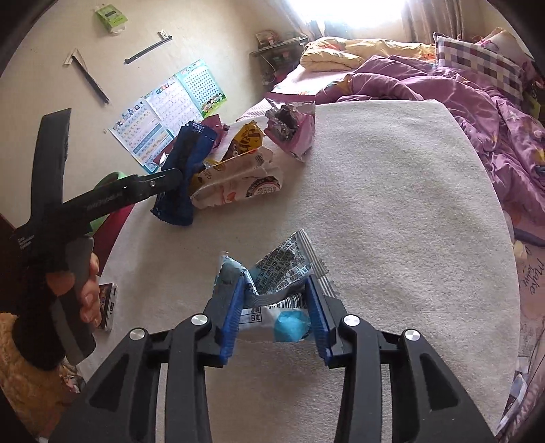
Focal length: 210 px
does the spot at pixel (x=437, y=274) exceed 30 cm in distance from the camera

no

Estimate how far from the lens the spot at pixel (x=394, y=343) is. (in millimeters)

It's about 64 mm away.

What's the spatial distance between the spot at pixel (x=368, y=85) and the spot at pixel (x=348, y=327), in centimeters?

It's about 80.4 cm.

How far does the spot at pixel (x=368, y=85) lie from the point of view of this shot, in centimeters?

It's 56.0 cm away.

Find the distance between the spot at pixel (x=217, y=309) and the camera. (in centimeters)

I'd say 8.4 cm.

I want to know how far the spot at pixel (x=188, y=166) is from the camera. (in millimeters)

It's 216 mm away.

